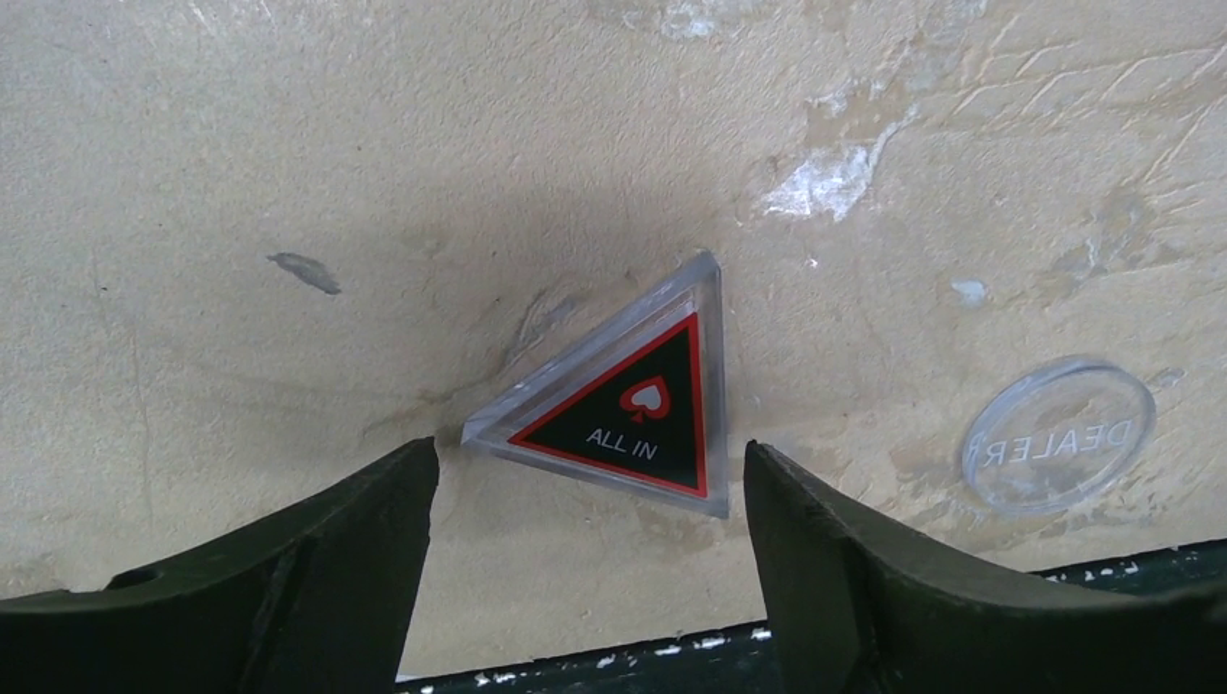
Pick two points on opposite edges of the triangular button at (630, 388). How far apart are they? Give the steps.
Physical size ≈ 5.3 cm
Edges: (503, 393), (722, 385)
Apparent size = √((722 − 503)² + (393 − 385)²) = 219 px
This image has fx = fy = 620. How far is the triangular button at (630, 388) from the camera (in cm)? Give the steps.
Depth = focal length × physical size / apparent size = 620 × 5.3 / 219 = 15.0 cm
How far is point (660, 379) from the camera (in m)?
0.148
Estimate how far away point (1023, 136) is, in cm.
13.0
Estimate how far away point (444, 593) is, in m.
0.182
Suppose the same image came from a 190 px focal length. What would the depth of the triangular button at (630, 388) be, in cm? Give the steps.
Depth = focal length × physical size / apparent size = 190 × 5.3 / 219 = 4.6 cm
